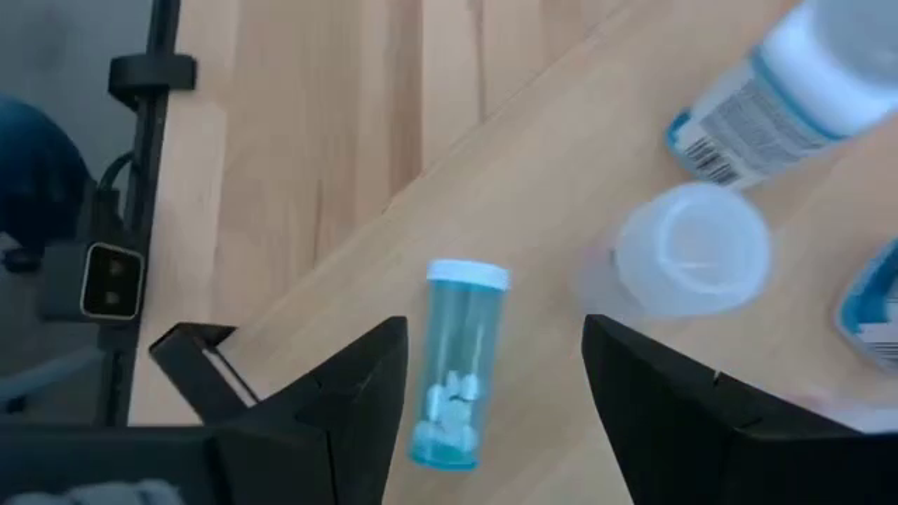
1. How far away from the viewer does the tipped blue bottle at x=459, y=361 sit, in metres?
About 0.138 metres from the camera.
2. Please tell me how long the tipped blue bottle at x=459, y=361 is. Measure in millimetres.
It's 62 millimetres long.
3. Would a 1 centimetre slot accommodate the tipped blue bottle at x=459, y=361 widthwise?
nope
